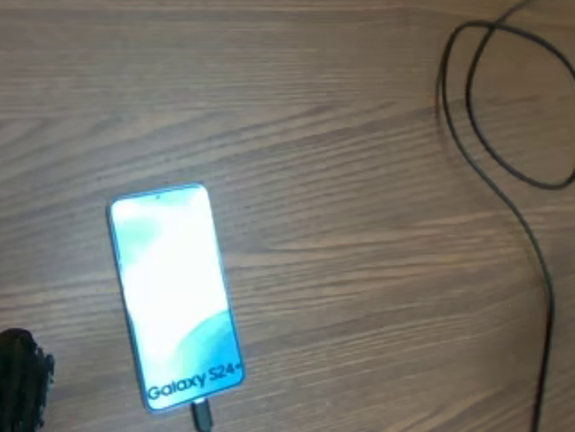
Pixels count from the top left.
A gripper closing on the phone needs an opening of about 7 cm.
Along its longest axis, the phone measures 16 cm.
